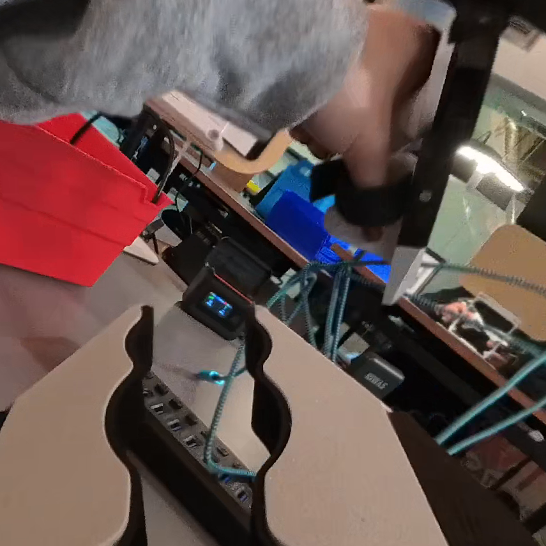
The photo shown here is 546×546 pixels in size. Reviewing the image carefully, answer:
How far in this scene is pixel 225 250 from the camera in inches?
24.21

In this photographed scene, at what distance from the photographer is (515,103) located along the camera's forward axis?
13.731 ft

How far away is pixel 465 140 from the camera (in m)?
0.258

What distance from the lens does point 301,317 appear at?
0.732 meters

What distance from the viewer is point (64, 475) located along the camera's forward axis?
0.073 meters

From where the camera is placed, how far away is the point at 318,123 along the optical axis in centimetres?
26.8

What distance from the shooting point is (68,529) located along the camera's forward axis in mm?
64

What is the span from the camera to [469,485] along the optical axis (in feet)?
0.264
